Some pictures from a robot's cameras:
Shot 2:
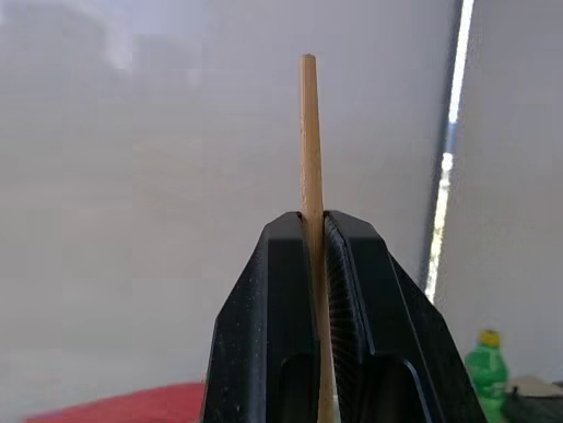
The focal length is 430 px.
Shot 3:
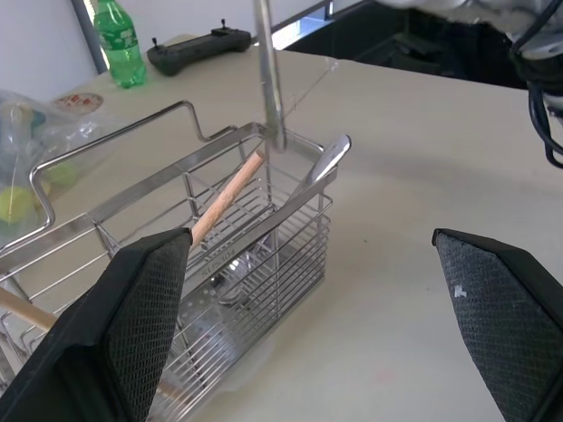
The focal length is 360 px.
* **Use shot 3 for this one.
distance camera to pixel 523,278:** 7 centimeters
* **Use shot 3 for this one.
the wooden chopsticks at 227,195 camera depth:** 14 centimeters
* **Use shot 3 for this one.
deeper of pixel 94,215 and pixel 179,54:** Pixel 179,54
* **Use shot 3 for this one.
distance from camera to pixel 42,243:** 19 centimeters
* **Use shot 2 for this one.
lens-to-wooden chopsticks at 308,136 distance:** 10 centimeters
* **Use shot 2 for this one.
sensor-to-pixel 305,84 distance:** 11 centimeters
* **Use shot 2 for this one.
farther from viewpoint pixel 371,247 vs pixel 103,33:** Pixel 103,33
